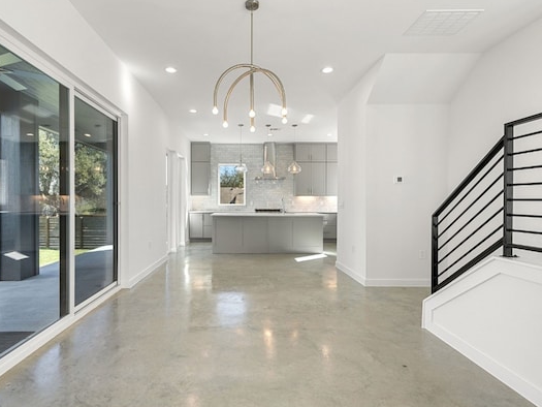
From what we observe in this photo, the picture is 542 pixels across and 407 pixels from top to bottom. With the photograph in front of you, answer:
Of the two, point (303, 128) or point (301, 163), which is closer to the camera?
point (303, 128)

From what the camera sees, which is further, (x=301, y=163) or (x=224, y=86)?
(x=301, y=163)

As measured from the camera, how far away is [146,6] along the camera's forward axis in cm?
307

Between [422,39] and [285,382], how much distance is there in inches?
152

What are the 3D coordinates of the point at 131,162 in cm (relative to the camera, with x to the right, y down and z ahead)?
(-200, -58, 471)

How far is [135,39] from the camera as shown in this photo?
146 inches

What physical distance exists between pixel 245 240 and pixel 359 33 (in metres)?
5.21

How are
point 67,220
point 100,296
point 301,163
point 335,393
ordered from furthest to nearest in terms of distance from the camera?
point 301,163 → point 100,296 → point 67,220 → point 335,393

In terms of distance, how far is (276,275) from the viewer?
5483 mm

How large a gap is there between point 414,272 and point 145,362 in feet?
12.7

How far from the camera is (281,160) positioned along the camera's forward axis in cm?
1012

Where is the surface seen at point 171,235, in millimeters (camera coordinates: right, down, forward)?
(-2432, 776, 8037)

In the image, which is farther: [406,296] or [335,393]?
[406,296]

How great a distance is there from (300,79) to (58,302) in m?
4.16

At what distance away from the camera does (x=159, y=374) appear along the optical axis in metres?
2.31

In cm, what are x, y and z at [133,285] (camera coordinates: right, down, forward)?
(-198, 119, 472)

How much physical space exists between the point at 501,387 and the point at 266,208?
322 inches

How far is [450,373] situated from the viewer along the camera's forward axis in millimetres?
2353

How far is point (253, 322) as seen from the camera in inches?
130

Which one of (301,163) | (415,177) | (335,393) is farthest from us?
(301,163)

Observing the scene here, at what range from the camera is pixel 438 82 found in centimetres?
447

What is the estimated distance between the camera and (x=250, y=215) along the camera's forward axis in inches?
303

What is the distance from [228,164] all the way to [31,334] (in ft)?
25.9
